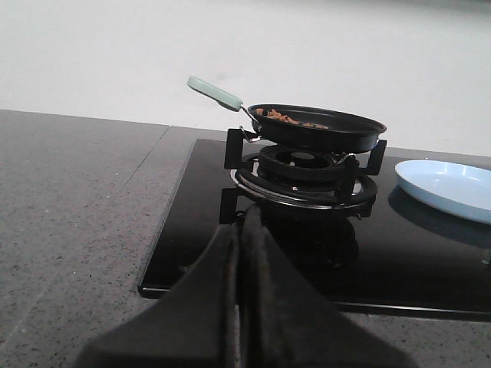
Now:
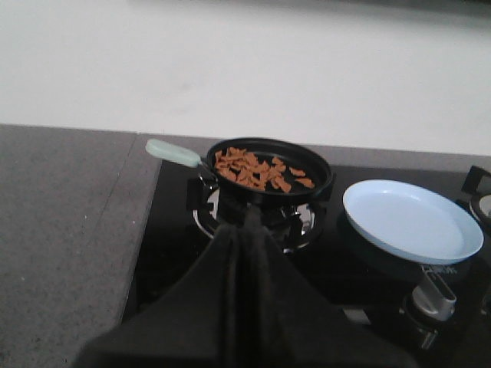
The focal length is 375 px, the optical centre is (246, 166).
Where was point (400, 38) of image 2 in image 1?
[440, 31]
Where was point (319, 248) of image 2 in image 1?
[373, 210]
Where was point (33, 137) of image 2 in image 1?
[67, 122]
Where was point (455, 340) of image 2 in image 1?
out of view
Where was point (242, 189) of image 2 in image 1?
[287, 129]
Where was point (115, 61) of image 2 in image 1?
[153, 51]
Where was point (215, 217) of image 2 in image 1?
[255, 174]
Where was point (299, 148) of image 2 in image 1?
[346, 115]
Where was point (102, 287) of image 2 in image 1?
[133, 222]
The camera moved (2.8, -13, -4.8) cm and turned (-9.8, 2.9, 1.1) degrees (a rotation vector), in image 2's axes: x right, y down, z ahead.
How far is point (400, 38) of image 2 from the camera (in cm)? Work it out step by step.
Match in image 1: (440, 31)
Lens distortion: small
Without the rotation = (440, 31) rotated by (9.8, -2.9, -1.1) degrees = (428, -46)
Disparity in y = -46 - 38 = -84 px
Pixels from centre = -46 - 166 = -212 px
Depth = (focal length * move down - pixels from centre * move ahead) / disparity = (375 * (-13) - (-212) * (-4.8)) / (-84) = (-4875 - 1017.6) / (-84) = -5892.6 / (-84) = 70.2 cm
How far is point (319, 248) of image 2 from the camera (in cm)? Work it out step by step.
Match in image 1: (373, 210)
Lens distortion: small
Without the rotation = (373, 210) rotated by (9.8, -2.9, -1.1) degrees = (352, 143)
Disparity in y = 143 - 248 = -105 px
Pixels from centre = 143 - 166 = -23 px
Depth = (focal length * move down - pixels from centre * move ahead) / disparity = (375 * (-13) - (-23) * (-4.8)) / (-105) = (-4875 - 110.4) / (-105) = -4985.4 / (-105) = 47.5 cm
